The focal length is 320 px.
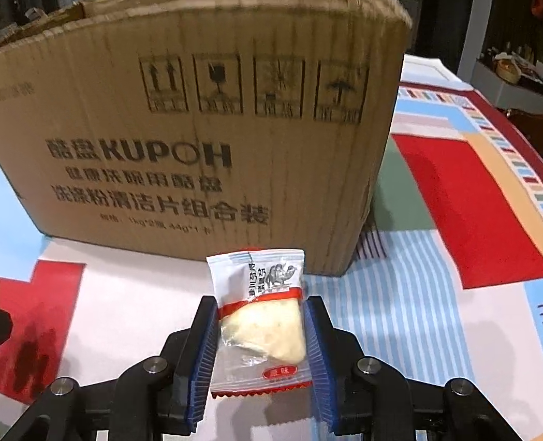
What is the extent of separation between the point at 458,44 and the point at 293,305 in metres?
2.87

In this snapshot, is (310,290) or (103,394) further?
(310,290)

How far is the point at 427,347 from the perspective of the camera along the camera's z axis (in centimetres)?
15.7

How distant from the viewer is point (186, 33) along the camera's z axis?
9.0 centimetres

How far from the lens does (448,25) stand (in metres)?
2.10

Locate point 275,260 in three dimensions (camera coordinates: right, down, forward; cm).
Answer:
(0.2, 1.6, 13.0)

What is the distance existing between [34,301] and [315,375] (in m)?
0.19

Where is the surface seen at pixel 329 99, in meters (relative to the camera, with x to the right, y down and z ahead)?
(0.020, -0.041, 0.102)

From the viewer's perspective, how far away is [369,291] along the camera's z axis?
182 millimetres

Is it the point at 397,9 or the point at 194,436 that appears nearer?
the point at 397,9

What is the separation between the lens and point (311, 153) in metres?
0.12

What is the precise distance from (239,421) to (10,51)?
0.21 metres

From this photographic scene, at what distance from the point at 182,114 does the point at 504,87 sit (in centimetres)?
221.4

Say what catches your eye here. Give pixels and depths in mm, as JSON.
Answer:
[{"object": "white-wrapped pale snack", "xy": [264, 313], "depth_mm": 115}]

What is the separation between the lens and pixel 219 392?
10.6cm

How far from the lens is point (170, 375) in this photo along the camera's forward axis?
0.07 m

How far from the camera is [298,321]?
114 mm
